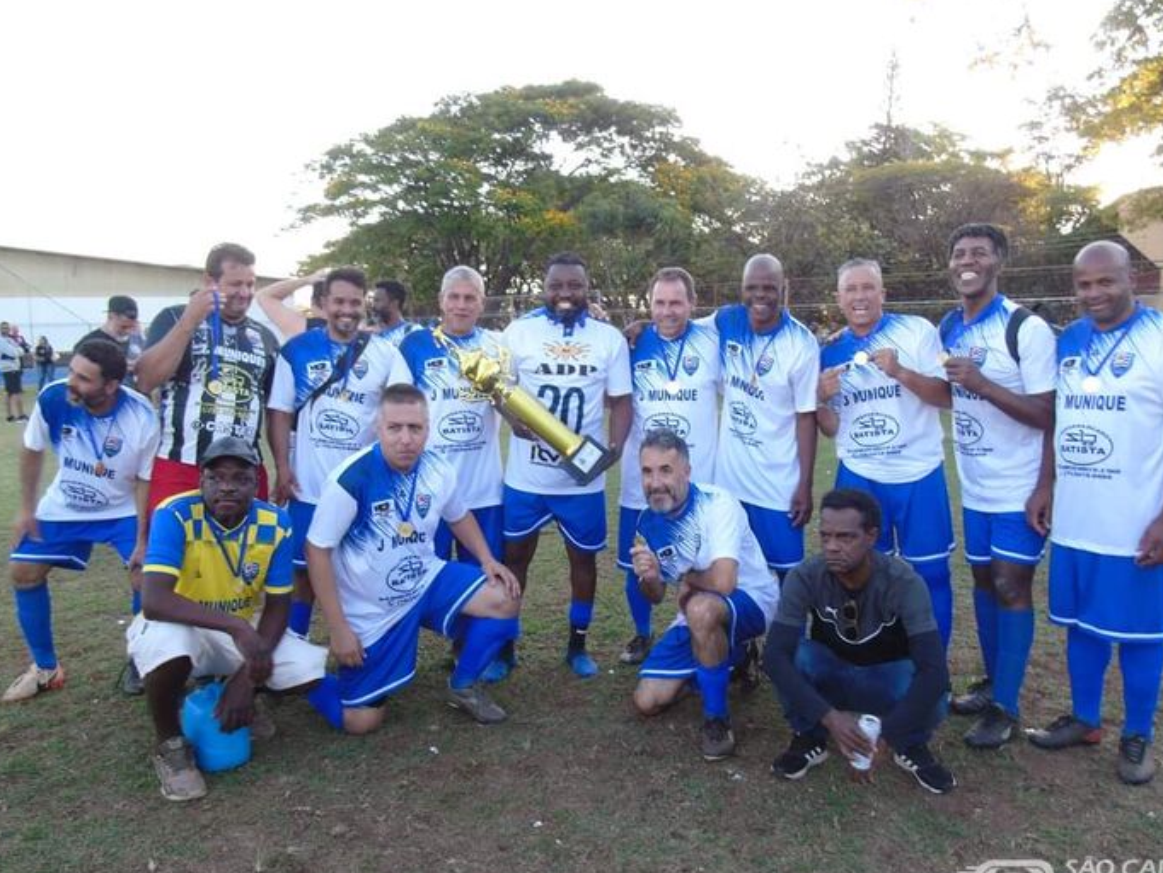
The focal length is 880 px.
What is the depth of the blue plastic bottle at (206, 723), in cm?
375.2
